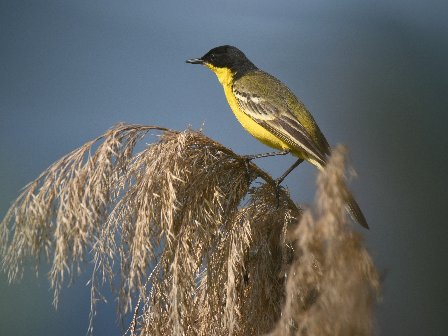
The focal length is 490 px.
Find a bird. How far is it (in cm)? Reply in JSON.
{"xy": [270, 113], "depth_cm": 30.7}
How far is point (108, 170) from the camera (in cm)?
21.6
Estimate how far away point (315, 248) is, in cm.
18.6
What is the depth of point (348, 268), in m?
0.18
